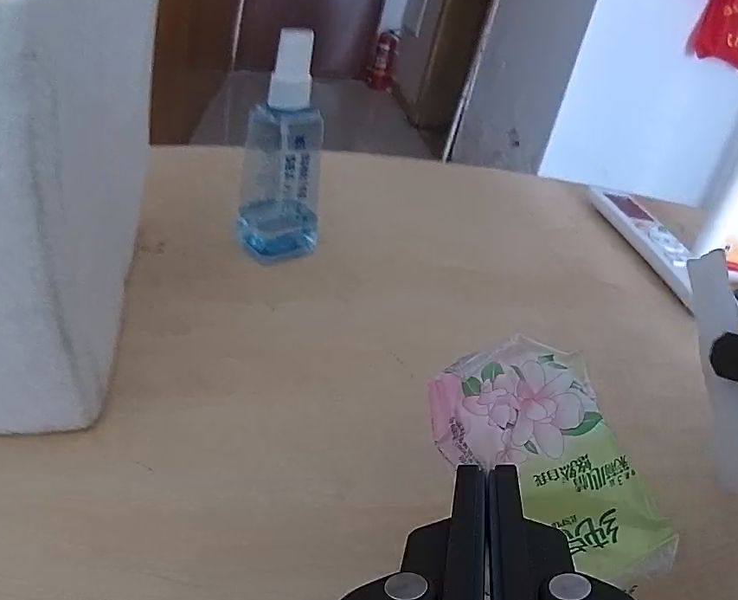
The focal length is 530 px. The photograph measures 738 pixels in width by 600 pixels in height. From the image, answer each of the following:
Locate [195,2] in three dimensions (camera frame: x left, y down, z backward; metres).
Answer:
(0.789, -1.237, -1.913)

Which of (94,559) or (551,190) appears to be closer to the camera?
(94,559)

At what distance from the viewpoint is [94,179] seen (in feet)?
0.600

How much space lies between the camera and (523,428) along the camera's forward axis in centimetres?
12.9

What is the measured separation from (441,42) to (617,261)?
104.94 inches

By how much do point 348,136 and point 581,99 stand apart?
1.505 m

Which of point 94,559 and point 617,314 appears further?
point 617,314

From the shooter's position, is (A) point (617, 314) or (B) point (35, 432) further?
(A) point (617, 314)

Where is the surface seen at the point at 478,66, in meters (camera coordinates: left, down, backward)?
(-0.431, -1.026, -2.136)

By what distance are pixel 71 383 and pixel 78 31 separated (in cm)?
12.0

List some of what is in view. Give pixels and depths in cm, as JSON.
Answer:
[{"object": "blue spray bottle", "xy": [281, 174], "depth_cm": 28.1}]

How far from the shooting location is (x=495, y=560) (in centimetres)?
8.3

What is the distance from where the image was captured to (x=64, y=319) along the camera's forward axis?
16.2 cm

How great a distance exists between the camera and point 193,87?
227.6 centimetres

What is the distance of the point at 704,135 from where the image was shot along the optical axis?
1.558 metres

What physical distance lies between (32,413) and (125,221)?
0.106 m

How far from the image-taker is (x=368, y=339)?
263mm

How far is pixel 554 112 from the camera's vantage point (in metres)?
1.511
